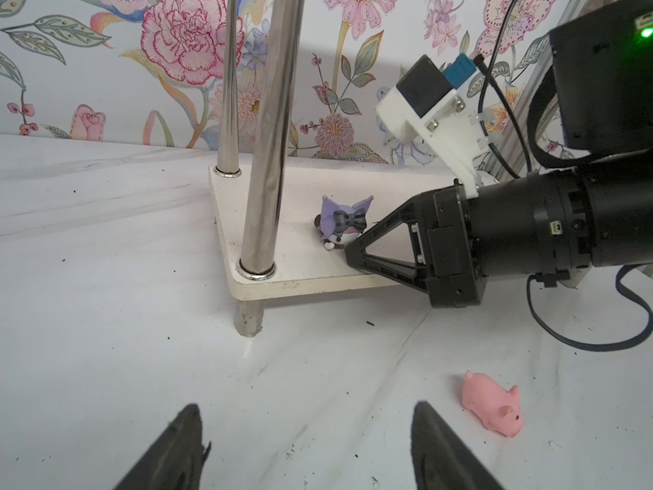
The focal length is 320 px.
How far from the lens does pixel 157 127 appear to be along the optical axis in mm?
548

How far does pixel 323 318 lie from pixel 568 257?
7.73 inches

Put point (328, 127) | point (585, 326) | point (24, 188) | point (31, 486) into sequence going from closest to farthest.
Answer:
1. point (31, 486)
2. point (24, 188)
3. point (585, 326)
4. point (328, 127)

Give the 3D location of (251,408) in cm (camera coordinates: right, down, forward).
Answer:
(-5.5, 11.0, 22.9)

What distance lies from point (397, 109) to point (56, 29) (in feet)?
1.730

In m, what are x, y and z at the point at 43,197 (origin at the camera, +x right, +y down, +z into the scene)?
(-0.326, -0.051, 0.349)

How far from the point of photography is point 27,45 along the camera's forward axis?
1.410 ft

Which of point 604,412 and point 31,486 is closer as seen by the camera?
point 31,486

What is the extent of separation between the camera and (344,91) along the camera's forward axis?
2.136 feet

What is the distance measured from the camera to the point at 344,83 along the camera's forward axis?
64.3 cm

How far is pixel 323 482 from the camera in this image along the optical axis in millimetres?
206

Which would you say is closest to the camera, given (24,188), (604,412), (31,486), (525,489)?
(31,486)

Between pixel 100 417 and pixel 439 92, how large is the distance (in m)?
0.293

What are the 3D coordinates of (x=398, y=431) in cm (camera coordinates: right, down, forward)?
(5.2, 13.0, 24.5)

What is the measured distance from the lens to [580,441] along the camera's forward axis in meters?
0.281

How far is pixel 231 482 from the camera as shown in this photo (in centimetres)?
19.2

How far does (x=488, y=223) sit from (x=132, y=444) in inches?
9.93

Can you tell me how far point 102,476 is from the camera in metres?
0.177

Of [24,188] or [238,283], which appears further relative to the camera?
[24,188]

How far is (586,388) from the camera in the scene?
1.080ft

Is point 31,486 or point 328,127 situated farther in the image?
point 328,127

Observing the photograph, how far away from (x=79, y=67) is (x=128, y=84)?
0.221 ft

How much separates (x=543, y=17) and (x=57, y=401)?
3.218 feet
